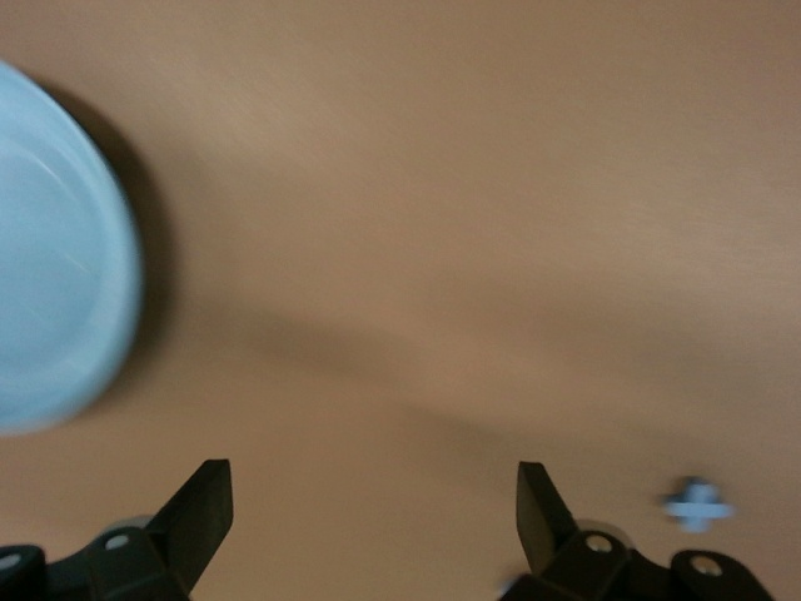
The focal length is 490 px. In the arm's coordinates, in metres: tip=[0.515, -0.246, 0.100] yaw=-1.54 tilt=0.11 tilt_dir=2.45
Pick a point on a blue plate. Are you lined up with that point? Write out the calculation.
Blue plate: at (70, 268)
Spot straight below the gripper: (399, 386)
Gap right in the image ≈ -0.180 m
Gap up in the image ≈ 0.069 m
Image right, in the arm's axes = (cos(yaw), sin(yaw)) = (cos(-1.54), sin(-1.54)) = (0.031, -1.000)
Image up, in the arm's axes = (-sin(yaw), cos(yaw)) = (1.000, 0.031)
Move = gap right × image right + gap up × image up = -0.180 × (0.031, -1.000) + 0.069 × (1.000, 0.031) = (0.063, 0.182) m
Goal = tip + move = (0.515, -0.246) + (0.063, 0.182) = (0.578, -0.064) m
Distance to move = √(0.063² + 0.182²) = 0.193 m
Lined up (within 0.02 m)? 0.193 ≥ 0.02, so no
